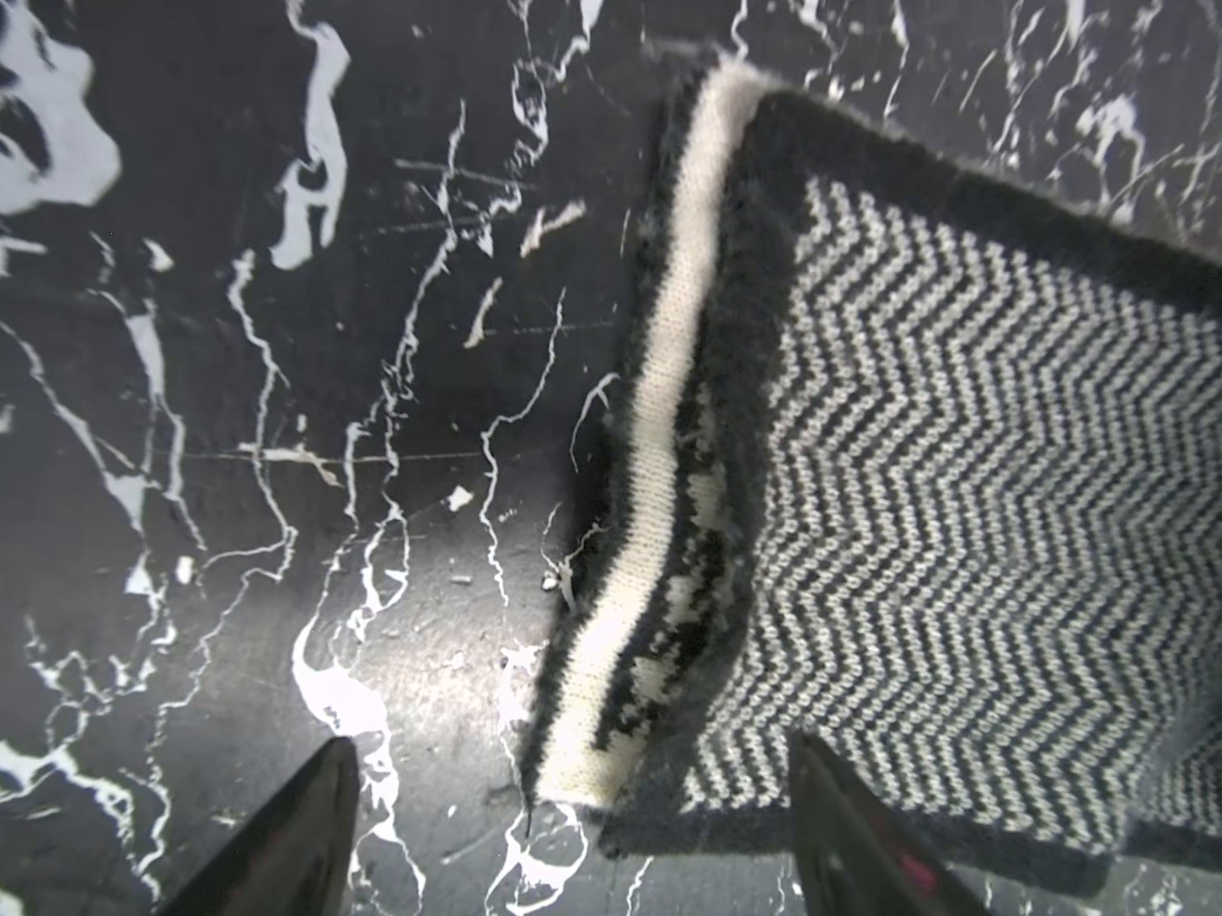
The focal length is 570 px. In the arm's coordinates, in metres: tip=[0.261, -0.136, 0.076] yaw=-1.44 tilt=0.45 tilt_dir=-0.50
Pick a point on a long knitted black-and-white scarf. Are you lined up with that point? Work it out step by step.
Long knitted black-and-white scarf: at (1008, 478)
Where the gripper would land: (516, 618)
Gap right in the image ~ 0.162 m
Gap up in the image ~ 0.030 m
Image right, in the arm's axes = (cos(yaw), sin(yaw)) = (cos(-1.44), sin(-1.44)) = (0.130, -0.991)
Image up, in the arm's axes = (-sin(yaw), cos(yaw)) = (0.991, 0.130)
Move = gap right * image right + gap up * image up = 0.162 * (0.130, -0.991) + 0.030 * (0.991, 0.130) = (0.051, -0.157) m
Goal = tip + move = (0.261, -0.136) + (0.051, -0.157) = (0.312, -0.293) m
Length of the move = sqrt(0.051**2 + (-0.157)**2) = 0.165 m
Lined up (within 0.02 m)? 0.165 >= 0.02, so no
